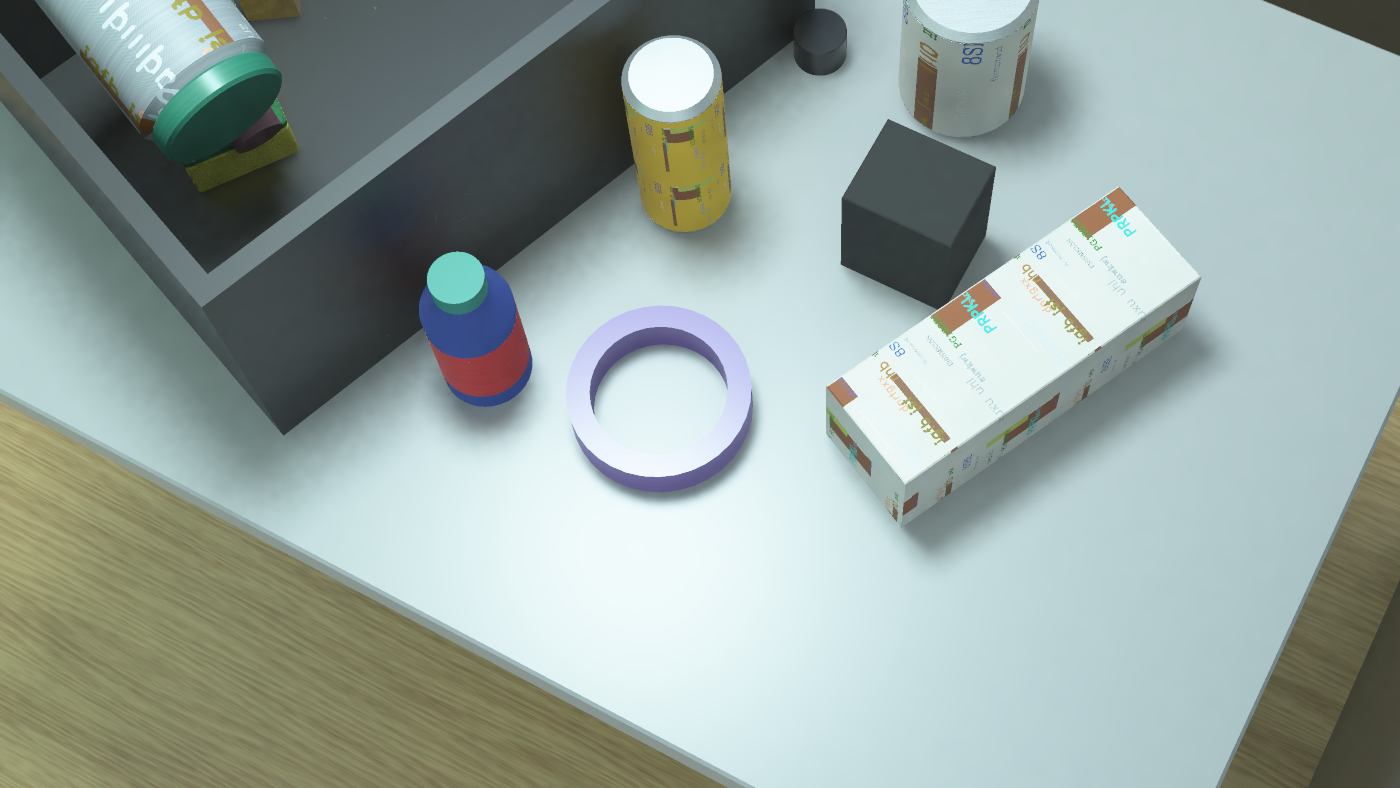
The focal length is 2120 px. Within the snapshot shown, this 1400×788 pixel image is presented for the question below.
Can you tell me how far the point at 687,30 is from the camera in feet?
3.85

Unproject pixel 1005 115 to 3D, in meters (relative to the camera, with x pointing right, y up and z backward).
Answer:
(0.177, 0.161, -1.231)

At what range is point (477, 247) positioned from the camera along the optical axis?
3.902ft

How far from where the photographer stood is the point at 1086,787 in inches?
43.00

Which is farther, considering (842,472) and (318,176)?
(318,176)

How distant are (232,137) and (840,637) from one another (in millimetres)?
429

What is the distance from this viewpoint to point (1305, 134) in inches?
48.47

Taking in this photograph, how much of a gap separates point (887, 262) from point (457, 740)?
737mm

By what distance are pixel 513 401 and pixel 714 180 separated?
16.7 centimetres

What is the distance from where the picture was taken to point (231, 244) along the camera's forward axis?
1.24 metres

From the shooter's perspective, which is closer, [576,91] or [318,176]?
[576,91]

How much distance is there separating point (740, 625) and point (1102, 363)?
0.24 meters

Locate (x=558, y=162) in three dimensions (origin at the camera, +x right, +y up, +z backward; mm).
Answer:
(-79, 129, -1182)

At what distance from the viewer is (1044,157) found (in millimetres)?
1235

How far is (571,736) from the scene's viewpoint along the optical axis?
1744mm

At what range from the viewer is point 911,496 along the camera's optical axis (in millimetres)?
1114

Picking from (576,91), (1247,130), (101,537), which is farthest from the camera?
(101,537)
